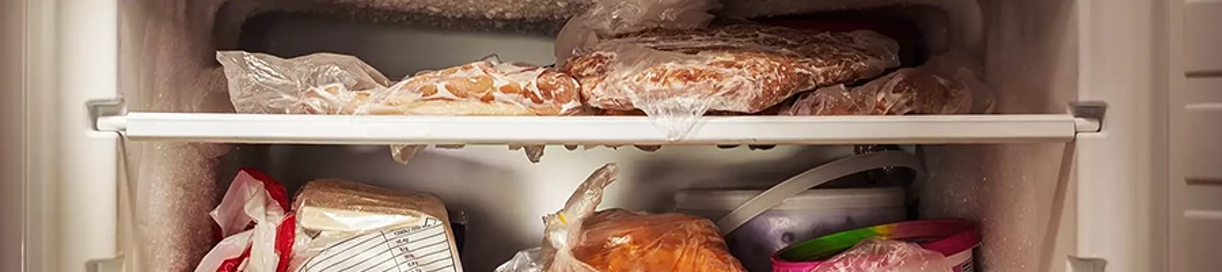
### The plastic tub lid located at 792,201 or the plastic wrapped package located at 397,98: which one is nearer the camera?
plastic wrapped package

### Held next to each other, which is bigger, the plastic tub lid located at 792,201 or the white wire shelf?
white wire shelf

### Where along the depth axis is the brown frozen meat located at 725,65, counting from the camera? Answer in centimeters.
72.7

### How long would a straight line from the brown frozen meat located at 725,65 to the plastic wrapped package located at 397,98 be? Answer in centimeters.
15.4

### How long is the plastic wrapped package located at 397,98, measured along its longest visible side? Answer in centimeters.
16.3

